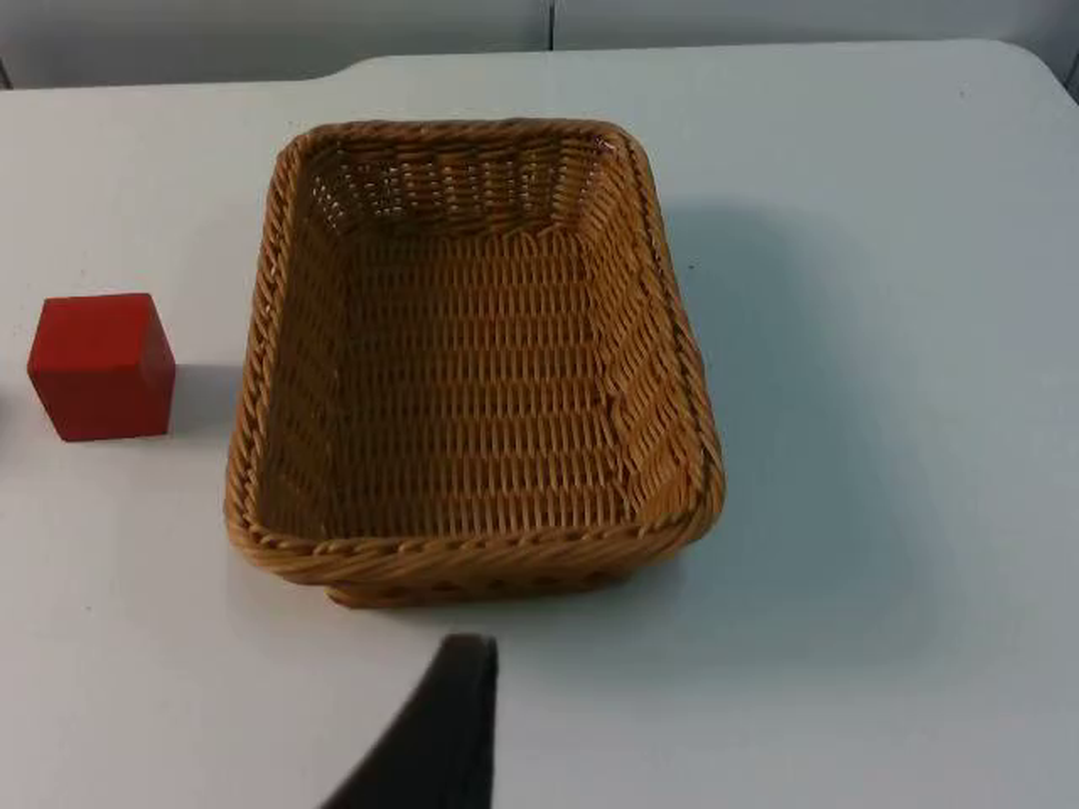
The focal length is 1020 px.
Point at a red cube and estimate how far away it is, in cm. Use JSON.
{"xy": [100, 363], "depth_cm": 46.7}
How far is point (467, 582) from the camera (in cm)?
42.1
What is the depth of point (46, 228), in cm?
60.8
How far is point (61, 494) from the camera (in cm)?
48.3
